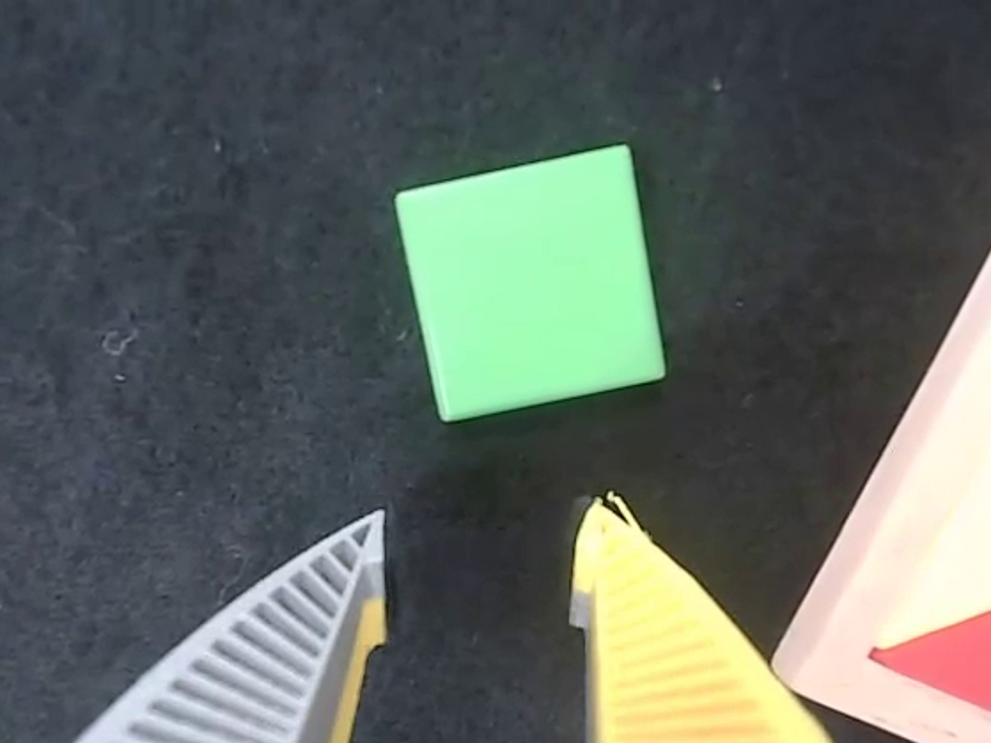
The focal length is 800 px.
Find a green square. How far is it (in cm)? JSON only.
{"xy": [530, 282], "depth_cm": 12.0}
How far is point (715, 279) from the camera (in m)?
0.130
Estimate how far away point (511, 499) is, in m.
0.136
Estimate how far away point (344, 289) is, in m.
0.130
